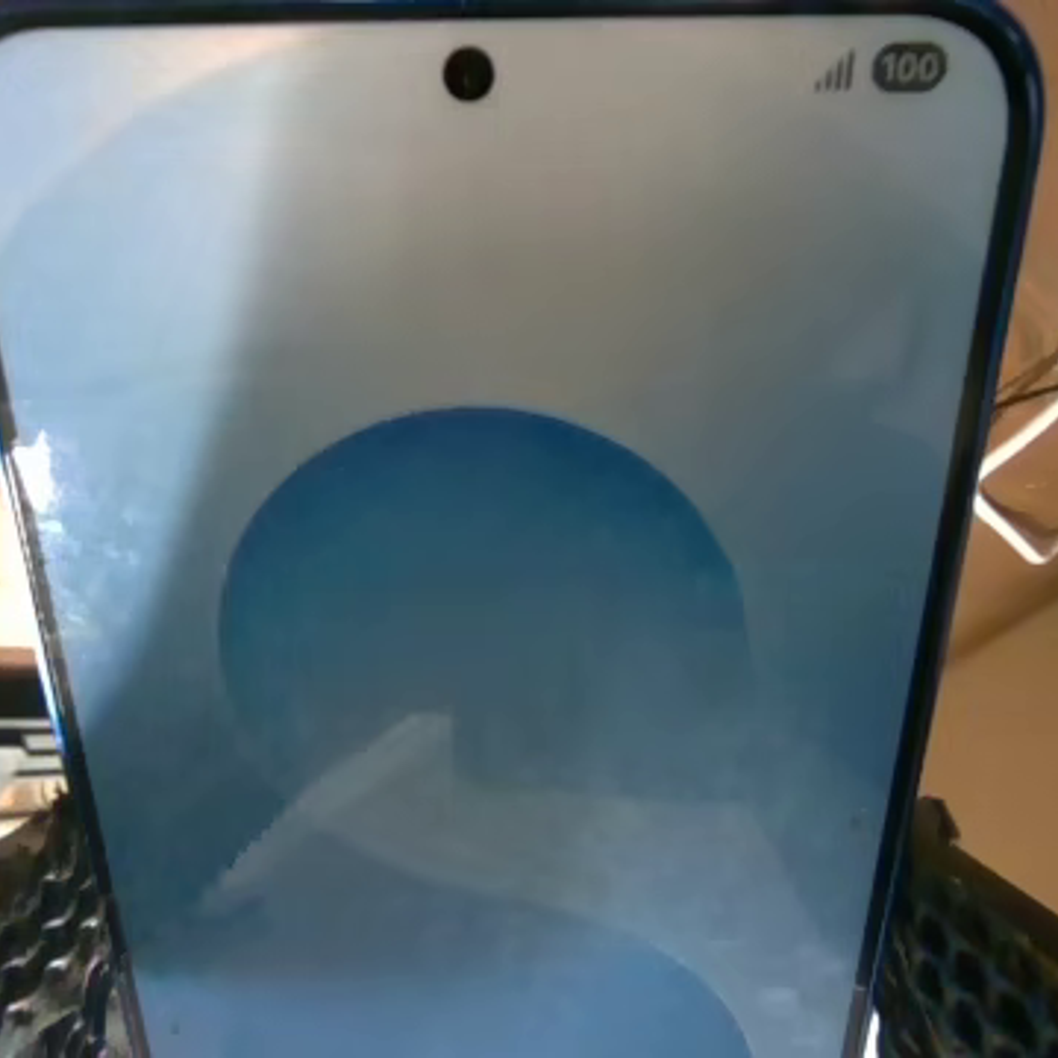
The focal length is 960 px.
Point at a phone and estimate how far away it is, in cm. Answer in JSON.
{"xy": [486, 298], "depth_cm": 7.1}
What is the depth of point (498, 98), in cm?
6.6
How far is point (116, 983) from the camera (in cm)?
9.3
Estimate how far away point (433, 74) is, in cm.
6.6
